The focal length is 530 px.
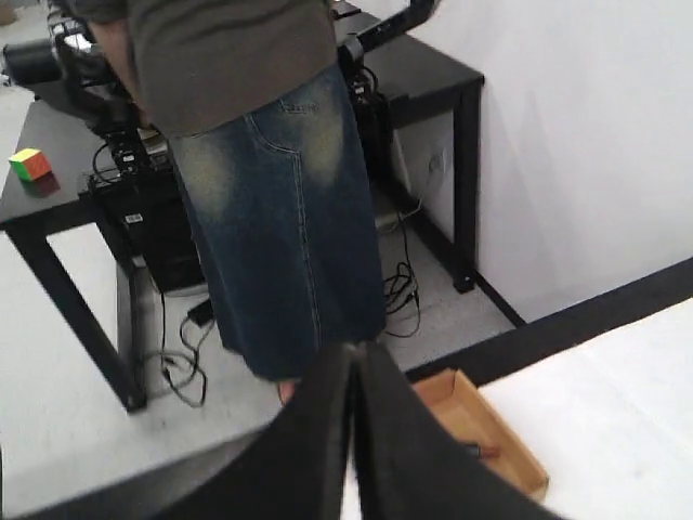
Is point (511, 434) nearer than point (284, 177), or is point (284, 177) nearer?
point (511, 434)

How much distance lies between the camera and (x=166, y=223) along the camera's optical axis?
1.867m

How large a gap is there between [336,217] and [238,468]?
1.044 metres

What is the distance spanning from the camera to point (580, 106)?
3.750ft

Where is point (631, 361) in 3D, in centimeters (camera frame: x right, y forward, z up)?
(32.5, 61.7, -14.3)

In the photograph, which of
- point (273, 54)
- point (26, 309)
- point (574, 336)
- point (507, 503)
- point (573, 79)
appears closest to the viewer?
point (507, 503)

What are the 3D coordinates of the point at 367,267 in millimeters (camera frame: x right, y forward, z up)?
(47, 1229, -70)

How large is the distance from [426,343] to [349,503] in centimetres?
111.1

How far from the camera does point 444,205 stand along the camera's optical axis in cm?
207.0

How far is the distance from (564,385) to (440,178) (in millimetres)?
1463

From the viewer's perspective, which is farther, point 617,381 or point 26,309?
point 26,309

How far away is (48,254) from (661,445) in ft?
4.305

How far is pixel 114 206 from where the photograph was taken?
1245mm

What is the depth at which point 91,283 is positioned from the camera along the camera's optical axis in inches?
86.67

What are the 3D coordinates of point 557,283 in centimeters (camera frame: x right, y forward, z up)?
(59.2, 151.6, -13.2)

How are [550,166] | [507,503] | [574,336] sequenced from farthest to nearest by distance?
[550,166], [574,336], [507,503]

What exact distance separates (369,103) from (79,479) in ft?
4.171

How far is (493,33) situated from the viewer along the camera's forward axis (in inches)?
52.95

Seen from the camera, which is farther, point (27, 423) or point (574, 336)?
point (27, 423)

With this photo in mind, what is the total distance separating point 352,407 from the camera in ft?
0.339

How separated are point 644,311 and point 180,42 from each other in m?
0.775

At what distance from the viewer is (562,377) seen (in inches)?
24.32

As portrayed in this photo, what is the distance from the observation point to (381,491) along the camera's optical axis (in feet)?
0.214
